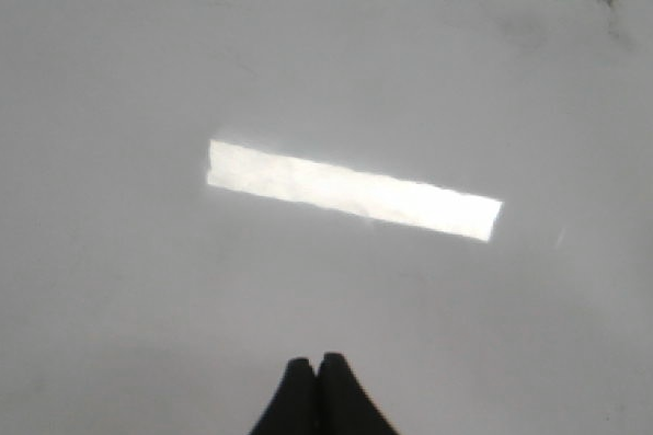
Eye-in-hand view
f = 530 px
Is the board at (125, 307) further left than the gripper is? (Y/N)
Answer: Y
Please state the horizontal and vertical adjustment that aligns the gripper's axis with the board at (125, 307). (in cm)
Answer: left: 7.5 cm; down: 2.5 cm
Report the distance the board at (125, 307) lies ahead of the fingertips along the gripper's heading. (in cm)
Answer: about 9.5 cm
